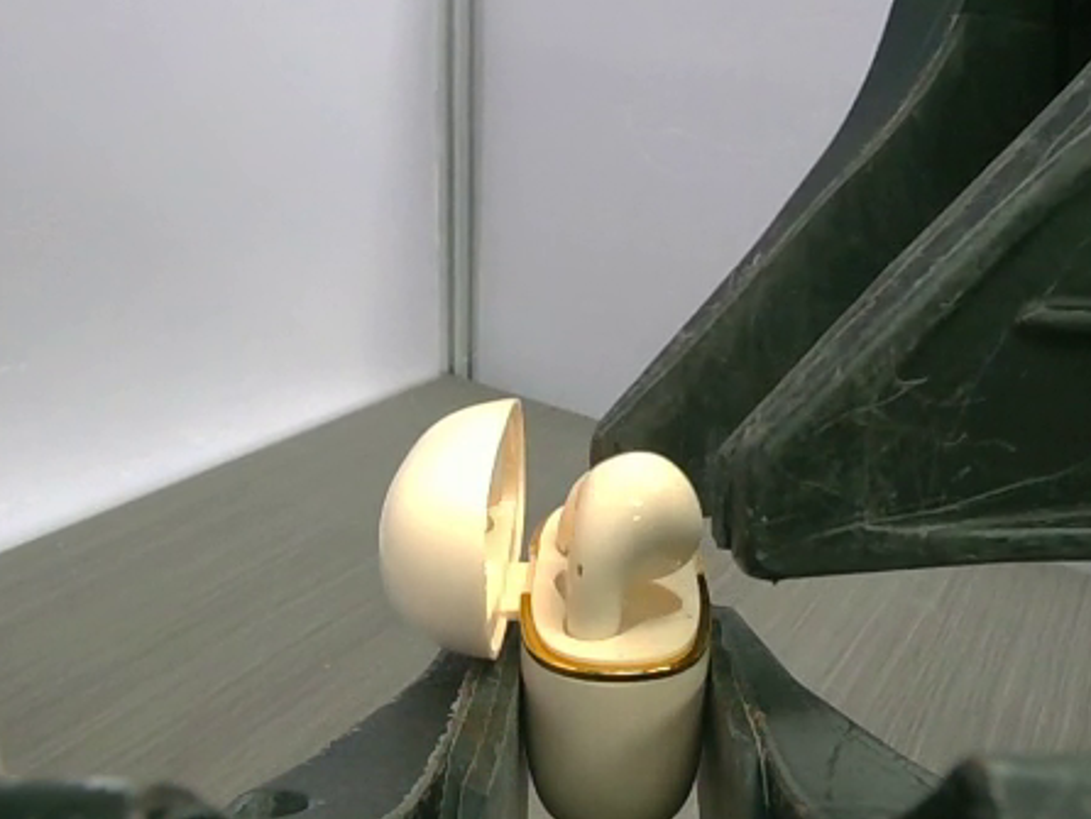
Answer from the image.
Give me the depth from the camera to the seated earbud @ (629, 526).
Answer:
0.106 metres
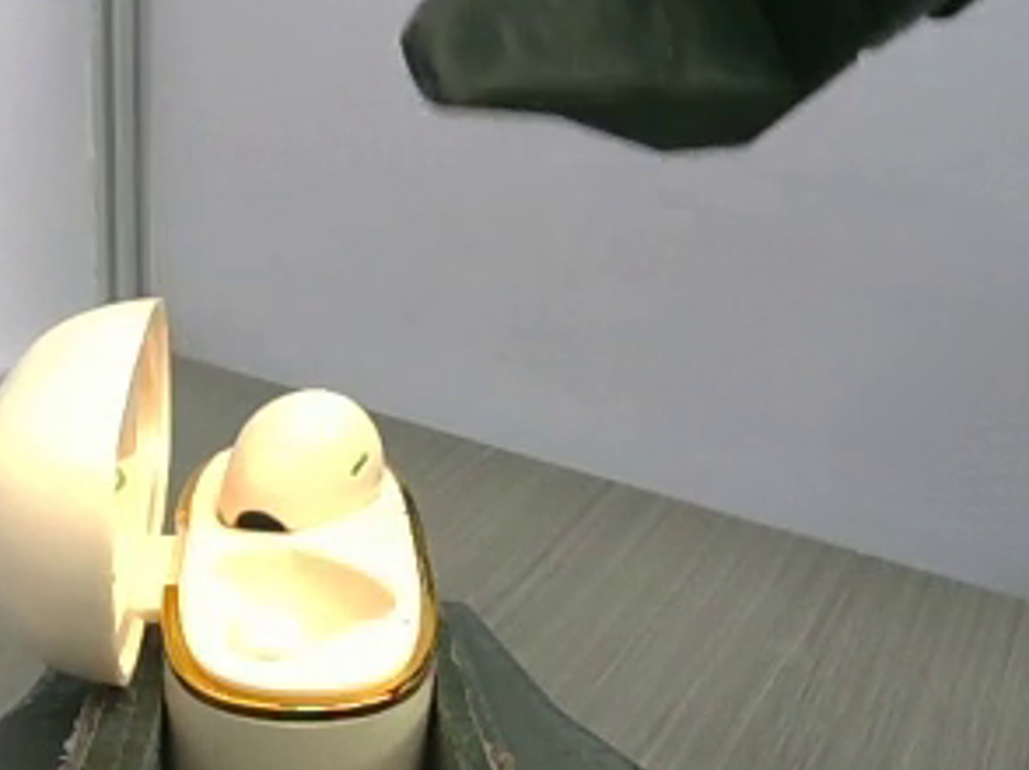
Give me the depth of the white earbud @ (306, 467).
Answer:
0.128 metres
